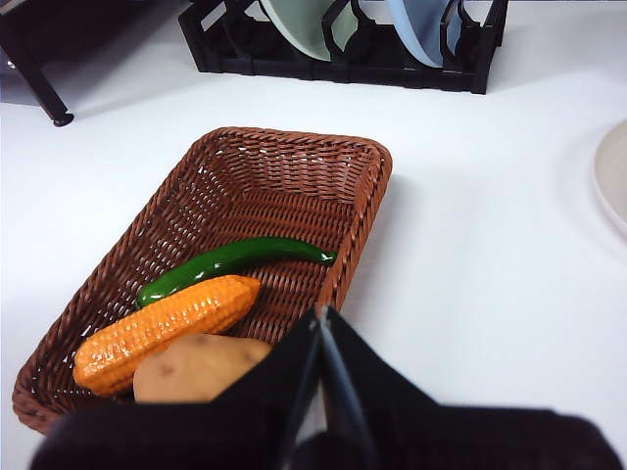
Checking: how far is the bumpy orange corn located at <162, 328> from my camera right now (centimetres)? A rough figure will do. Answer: Roughly 31 cm.
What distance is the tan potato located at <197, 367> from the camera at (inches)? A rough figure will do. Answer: It's about 10 in away.
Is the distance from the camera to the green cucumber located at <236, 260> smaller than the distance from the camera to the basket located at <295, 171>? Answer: Yes
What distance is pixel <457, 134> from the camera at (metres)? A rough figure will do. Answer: 0.47 m, roughly.
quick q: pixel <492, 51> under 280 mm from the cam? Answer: No
